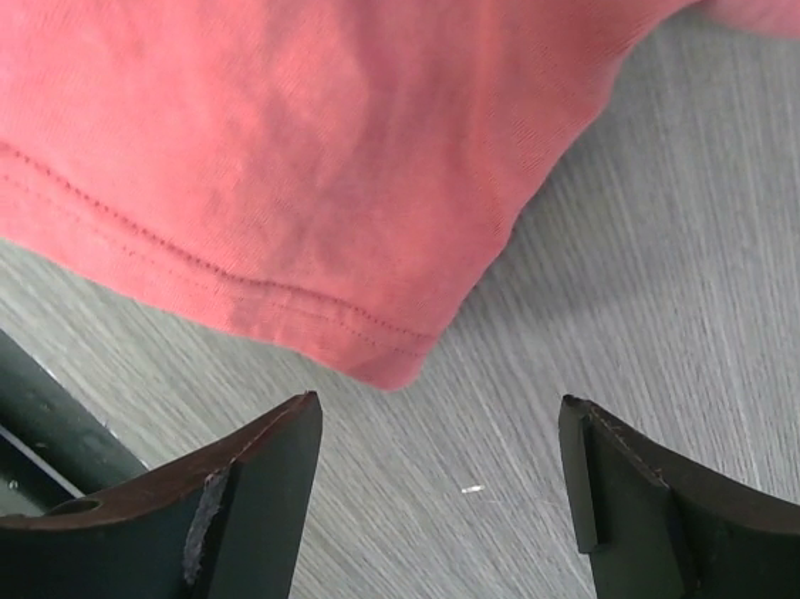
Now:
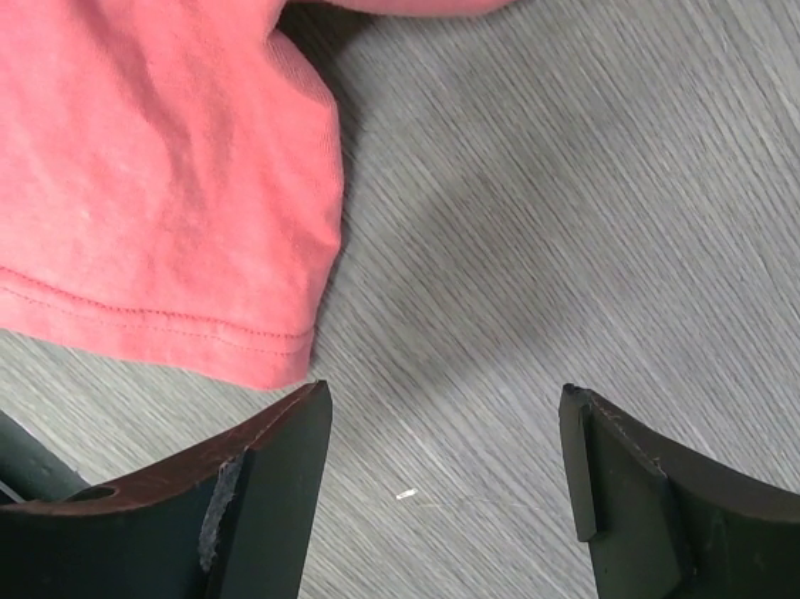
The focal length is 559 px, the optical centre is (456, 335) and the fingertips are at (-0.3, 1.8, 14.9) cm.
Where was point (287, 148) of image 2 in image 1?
[491, 122]
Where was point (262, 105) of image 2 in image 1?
[483, 63]
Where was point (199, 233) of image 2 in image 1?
[360, 205]
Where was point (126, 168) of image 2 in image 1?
[310, 116]
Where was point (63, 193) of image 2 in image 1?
[218, 132]
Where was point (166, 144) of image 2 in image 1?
[370, 97]
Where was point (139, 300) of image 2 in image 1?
[270, 272]
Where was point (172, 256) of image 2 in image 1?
[325, 228]
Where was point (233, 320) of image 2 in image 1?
[363, 306]
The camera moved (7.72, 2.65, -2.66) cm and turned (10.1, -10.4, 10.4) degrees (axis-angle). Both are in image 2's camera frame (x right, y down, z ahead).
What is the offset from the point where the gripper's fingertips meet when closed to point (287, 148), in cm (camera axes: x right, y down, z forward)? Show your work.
In image 1: (491, 122)
Lens distortion: small
Without the rotation = (491, 122) rotated by (-10.1, 10.4, -10.4) degrees = (561, 213)
Disparity in x = 561 - 287 = 274 px
Pixels from centre = 561 - 456 = 105 px
Depth = (focal length × move right - pixels from centre × move ahead) / disparity = (559 × 7.72 - 105 × (-2.66)) / 274 = (4315.48 - (-279.3)) / 274 = 4594.78 / 274 = 16.8 cm
Right of the camera = (x - centre x) × depth / focal length = (287 - 456) × 16.8 / 559 = -5.1 cm
Down from the camera = (y - centre y) × depth / focal length = (148 - 335) × 16.8 / 559 = -5.6 cm
Offset = (right, down, depth) - fingertips = (-5.1, -5.6, 16.8) - (-0.3, 1.8, 14.9) = (-4.8, -7.4, 1.9) cm
Between the fingers? no
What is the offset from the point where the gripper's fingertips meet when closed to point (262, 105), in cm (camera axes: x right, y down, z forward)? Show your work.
In image 1: (483, 63)
Lens distortion: small
Without the rotation = (483, 63) rotated by (-10.1, 10.4, -10.4) degrees = (542, 163)
Disparity in x = 542 - 262 = 280 px
Pixels from centre = 542 - 456 = 86 px
Depth = (focal length × move right - pixels from centre × move ahead) / disparity = (559 × 7.72 - 86 × (-2.66)) / 280 = (4315.48 - (-228.76)) / 280 = 4544.24 / 280 = 16.2 cm
Right of the camera ≈ -5.7 cm
Down from the camera ≈ -6.8 cm
Offset = (right, down, depth) - fingertips = (-5.7, -6.8, 16.2) - (-0.3, 1.8, 14.9) = (-5.4, -8.6, 1.3) cm
Between the fingers? no
